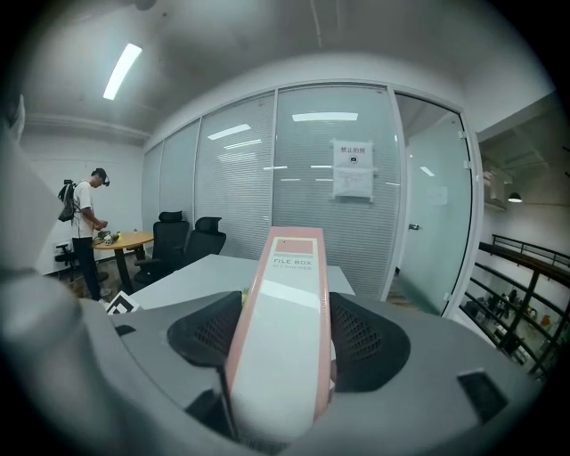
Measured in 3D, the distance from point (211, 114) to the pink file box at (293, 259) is 2153 millimetres.
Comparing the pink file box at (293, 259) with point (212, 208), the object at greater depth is point (212, 208).
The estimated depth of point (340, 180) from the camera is 1000 millimetres.
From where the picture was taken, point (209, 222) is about 1218 millimetres away.
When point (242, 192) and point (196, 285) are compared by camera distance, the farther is point (242, 192).
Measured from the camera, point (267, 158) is 1167 millimetres away.
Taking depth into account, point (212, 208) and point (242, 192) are 466 millimetres apart.
